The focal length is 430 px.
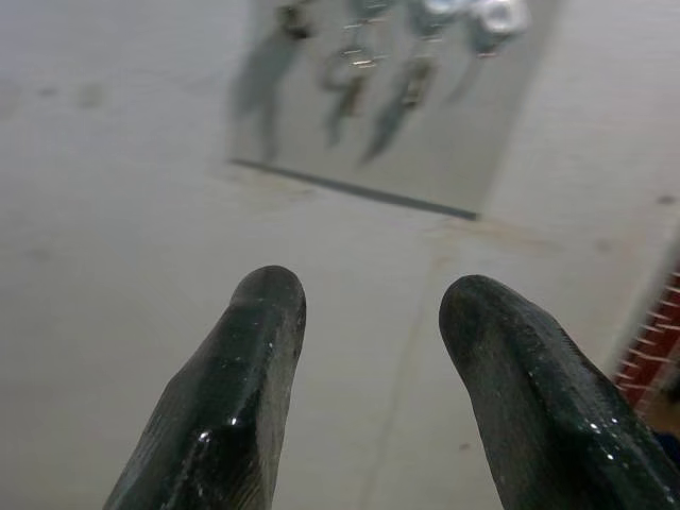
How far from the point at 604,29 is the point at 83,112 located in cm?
51.9

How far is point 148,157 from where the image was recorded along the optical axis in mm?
434

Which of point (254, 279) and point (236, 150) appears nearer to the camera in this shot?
point (254, 279)

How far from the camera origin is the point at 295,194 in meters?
0.459

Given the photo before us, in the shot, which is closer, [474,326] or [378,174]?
[474,326]

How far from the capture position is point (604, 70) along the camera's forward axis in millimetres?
443

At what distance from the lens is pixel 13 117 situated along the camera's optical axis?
41.1cm

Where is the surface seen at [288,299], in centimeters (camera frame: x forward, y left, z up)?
(8.9, 1.1, -0.9)

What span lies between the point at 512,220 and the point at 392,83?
8.17 inches

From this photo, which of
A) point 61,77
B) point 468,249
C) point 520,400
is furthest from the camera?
point 468,249

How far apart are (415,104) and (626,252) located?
32.4cm

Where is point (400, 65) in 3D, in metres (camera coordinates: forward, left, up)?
(0.414, -0.054, 0.181)

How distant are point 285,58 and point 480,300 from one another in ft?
1.242

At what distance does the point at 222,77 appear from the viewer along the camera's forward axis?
1.340 ft

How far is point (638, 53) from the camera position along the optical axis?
1.444ft

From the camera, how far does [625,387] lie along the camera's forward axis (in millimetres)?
572

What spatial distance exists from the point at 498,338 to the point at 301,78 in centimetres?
38.8

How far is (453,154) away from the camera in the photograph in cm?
45.6

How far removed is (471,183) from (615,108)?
171 mm

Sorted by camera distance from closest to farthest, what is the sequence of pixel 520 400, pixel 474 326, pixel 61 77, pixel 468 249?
pixel 520 400 → pixel 474 326 → pixel 61 77 → pixel 468 249

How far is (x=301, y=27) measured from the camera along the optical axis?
39.4cm

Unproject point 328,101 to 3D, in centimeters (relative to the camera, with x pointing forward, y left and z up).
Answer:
(42.2, 1.5, 14.9)

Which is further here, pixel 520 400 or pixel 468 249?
pixel 468 249
